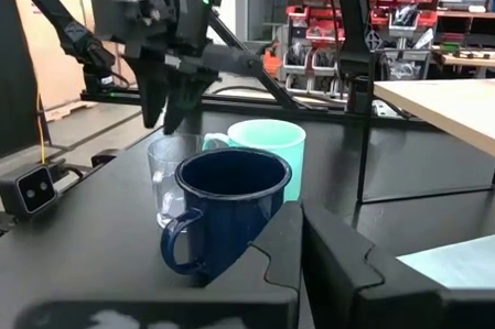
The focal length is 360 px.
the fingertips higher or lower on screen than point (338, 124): lower
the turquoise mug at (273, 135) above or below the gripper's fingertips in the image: above
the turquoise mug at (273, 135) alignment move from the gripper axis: 1mm to the right, then 76mm down
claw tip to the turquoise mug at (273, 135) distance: 323mm
